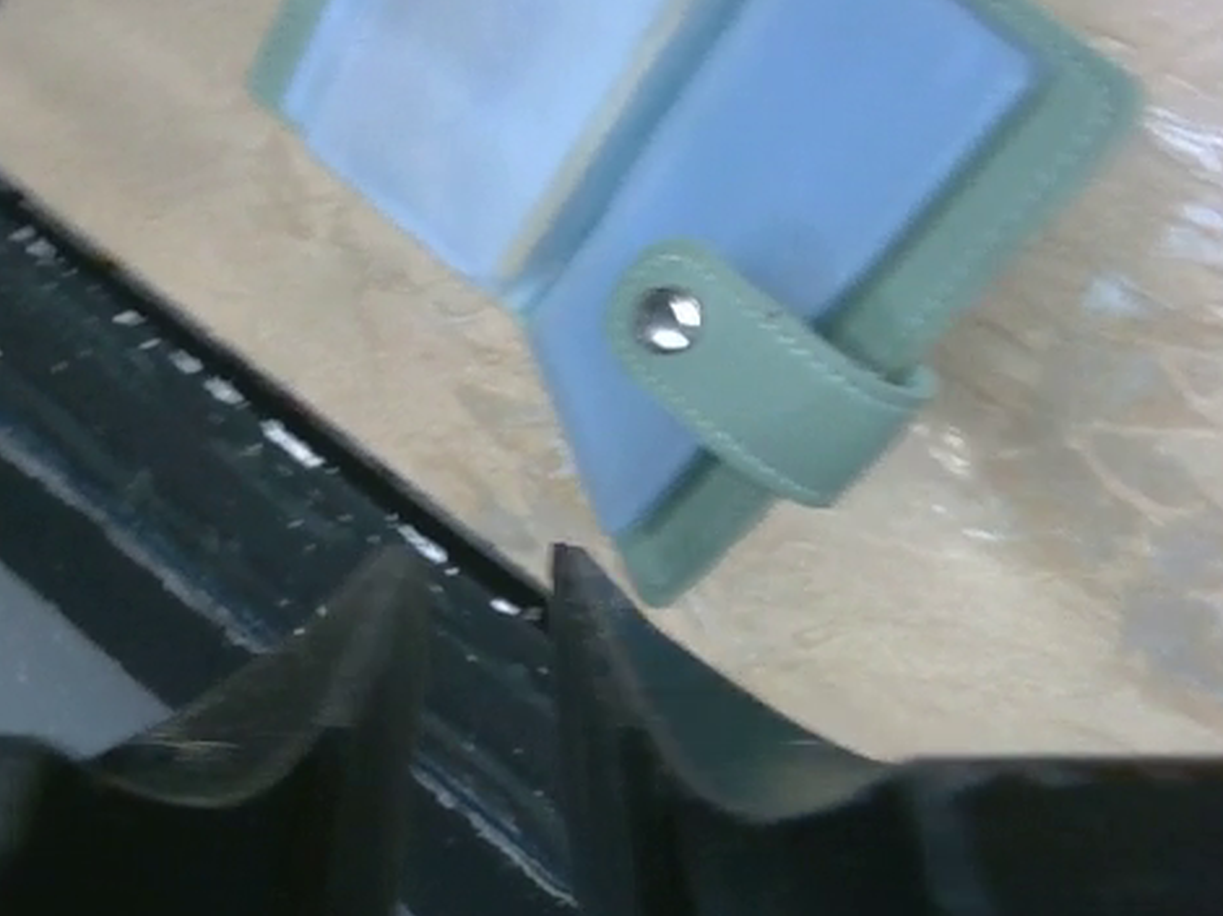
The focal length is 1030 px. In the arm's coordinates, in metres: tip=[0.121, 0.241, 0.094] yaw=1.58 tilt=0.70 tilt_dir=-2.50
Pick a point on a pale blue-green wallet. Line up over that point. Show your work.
Pale blue-green wallet: at (646, 61)
Where the gripper would land: (577, 487)
Offset right in the picture ≈ 0.001 m
Offset up in the picture ≈ 0.072 m
Picture right, in the arm's axes = (cos(yaw), sin(yaw)) = (cos(1.58), sin(1.58)) = (-0.009, 1.000)
Picture up, in the arm's axes = (-sin(yaw), cos(yaw)) = (-1.000, -0.009)
Move = offset right * picture right + offset up * picture up = 0.001 * (-0.009, 1.000) + 0.072 * (-1.000, -0.009) = (-0.072, 0.000) m
New position = tip + move = (0.121, 0.241) + (-0.072, 0.000) = (0.049, 0.241) m
Length of the move = sqrt((-0.072)^2 + 0.000^2) = 0.072 m
Already lined up (within 0.02 m)? 0.072 >= 0.02, so no
